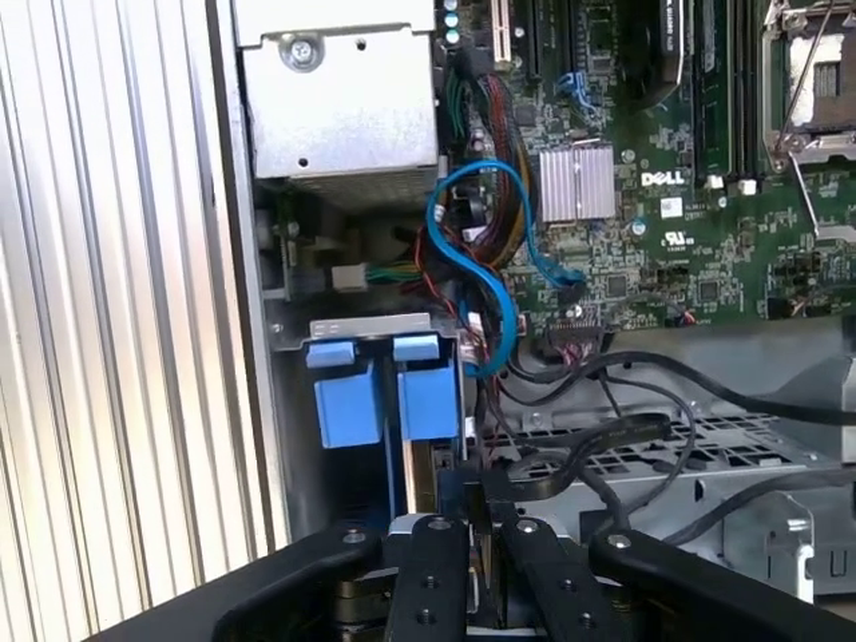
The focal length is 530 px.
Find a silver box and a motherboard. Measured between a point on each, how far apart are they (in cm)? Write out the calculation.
Silver box: at (343, 119), depth ≈ 17.5 cm
Motherboard: at (724, 214), depth ≈ 32.1 cm
Difference in the image plane ≈ 20.9 cm
Depth difference = 32.1 − 17.5 = 14.6 cm
Straight-line distance = √(difference in the image plane² + depth difference²) = √(20.9² + 14.6²) = 25.5 cm
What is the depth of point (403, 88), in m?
0.175
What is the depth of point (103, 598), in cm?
37.0
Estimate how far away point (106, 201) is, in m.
0.338
